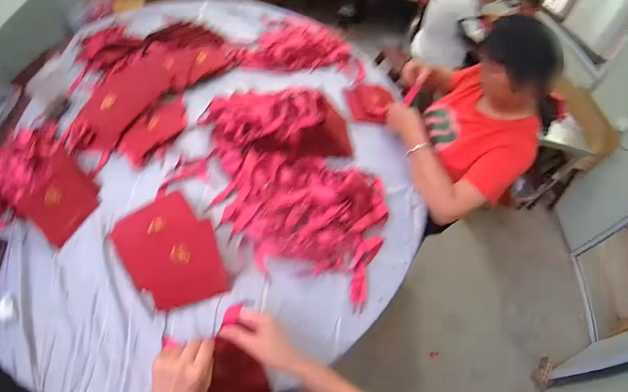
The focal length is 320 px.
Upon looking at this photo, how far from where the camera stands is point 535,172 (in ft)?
5.723

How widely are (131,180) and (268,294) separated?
368mm

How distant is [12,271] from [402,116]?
94.7 centimetres

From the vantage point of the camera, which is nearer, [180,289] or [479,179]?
[180,289]

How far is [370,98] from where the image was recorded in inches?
34.19

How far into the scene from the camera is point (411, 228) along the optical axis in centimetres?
68.1

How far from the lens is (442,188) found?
0.723m

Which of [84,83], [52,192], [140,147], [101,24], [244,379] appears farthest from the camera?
[101,24]

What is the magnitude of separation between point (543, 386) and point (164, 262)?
2.158 metres

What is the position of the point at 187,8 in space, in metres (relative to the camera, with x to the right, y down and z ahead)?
(-0.463, -0.739, 1.011)

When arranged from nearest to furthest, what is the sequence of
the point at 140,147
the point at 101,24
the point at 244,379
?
the point at 244,379, the point at 140,147, the point at 101,24

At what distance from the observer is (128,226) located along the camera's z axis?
0.514 meters

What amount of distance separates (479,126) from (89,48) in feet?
3.971

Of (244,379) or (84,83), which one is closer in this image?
(244,379)

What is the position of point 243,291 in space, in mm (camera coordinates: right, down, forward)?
(-123, 166, 533)

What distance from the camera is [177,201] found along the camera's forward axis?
55.9cm

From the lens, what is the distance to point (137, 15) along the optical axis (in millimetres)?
940

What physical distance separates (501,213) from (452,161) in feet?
5.293

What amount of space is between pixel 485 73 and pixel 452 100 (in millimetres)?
136

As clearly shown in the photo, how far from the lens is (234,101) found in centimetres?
70.6

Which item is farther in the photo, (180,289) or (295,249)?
(295,249)

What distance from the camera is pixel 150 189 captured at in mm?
587

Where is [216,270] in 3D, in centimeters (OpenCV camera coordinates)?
(-16.6, 12.5, 51.6)
